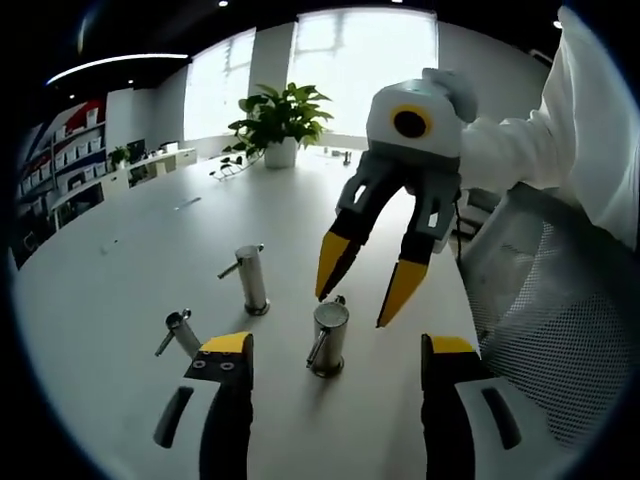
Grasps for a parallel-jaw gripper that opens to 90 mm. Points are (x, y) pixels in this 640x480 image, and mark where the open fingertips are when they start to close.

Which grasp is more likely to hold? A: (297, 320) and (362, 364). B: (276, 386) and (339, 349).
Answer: A

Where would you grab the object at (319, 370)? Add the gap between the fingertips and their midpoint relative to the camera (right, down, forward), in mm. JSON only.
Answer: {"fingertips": [[301, 327], [345, 367]], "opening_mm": 42, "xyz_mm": [-8, 67, 125]}

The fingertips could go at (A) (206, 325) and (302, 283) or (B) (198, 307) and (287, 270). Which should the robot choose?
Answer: B

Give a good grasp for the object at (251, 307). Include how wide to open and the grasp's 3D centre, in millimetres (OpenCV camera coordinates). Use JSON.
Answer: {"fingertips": [[232, 279], [269, 287]], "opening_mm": 37, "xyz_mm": [-71, 34, 170]}

